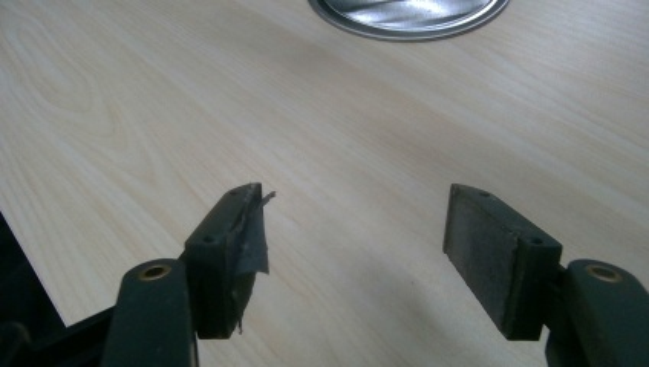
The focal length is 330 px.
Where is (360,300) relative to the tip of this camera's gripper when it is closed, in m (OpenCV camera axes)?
(0.006, 0.039, 0.022)

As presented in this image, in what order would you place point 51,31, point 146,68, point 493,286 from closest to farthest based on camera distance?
point 493,286
point 146,68
point 51,31

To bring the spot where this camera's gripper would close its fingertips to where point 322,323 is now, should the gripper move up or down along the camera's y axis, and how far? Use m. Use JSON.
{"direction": "down", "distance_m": 0.047}

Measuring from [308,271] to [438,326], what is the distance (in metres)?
0.056

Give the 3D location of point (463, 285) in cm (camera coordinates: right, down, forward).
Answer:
(5.7, 4.1, 13.4)

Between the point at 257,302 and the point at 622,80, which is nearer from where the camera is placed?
the point at 257,302

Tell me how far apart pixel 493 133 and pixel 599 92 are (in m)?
0.066

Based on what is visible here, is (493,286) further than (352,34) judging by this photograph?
No

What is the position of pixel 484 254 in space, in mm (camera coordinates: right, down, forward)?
(40, 17, 81)

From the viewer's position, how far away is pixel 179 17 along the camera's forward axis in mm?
242

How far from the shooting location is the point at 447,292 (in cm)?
13.3

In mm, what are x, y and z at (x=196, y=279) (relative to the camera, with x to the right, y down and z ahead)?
(-26, 19, 68)

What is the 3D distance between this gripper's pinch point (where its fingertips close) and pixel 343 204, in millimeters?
44

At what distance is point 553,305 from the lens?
6.7cm

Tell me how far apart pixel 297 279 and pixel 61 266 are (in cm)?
11.0

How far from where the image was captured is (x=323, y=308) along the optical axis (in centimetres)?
13.4

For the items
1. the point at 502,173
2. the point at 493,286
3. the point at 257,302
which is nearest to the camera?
the point at 493,286

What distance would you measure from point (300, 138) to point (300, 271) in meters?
0.071

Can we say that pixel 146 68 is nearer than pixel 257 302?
No

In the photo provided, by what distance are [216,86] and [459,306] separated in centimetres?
17.6

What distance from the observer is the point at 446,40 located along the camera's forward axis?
0.680 feet

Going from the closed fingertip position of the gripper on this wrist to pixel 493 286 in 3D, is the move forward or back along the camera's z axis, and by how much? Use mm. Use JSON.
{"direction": "back", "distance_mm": 35}

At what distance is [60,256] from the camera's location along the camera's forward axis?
0.507 feet

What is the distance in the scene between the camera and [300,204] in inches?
6.23

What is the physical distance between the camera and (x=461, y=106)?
180 mm

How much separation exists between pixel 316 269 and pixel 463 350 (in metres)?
0.064

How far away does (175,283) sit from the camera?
0.201 feet
